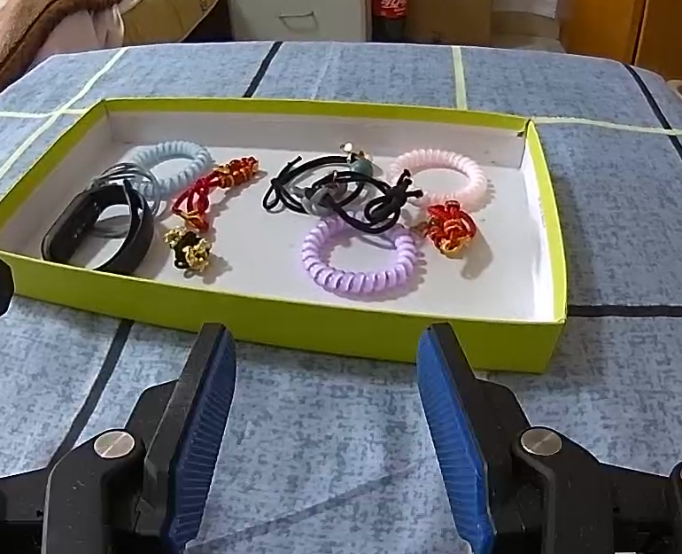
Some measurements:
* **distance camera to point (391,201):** 10 inches
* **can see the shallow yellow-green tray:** Yep
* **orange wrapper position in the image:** Not found
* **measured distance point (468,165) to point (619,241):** 4 inches
